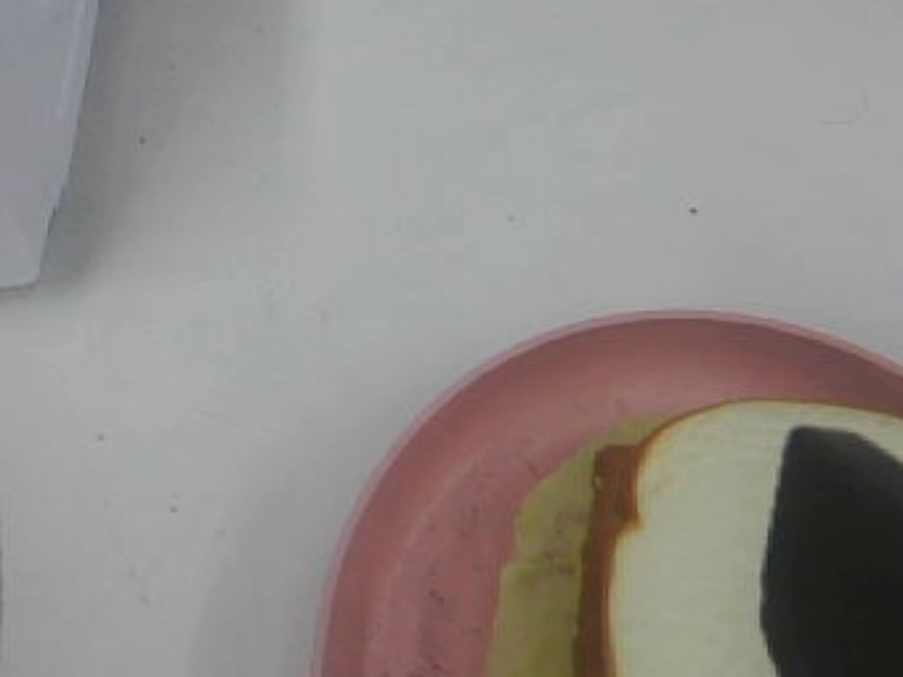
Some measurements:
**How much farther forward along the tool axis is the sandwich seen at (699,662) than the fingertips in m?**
approx. 0.147 metres

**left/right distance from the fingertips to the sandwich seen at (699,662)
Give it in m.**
0.077 metres right

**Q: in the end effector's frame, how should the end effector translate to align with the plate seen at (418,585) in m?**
0.015 metres right and 0.162 metres down

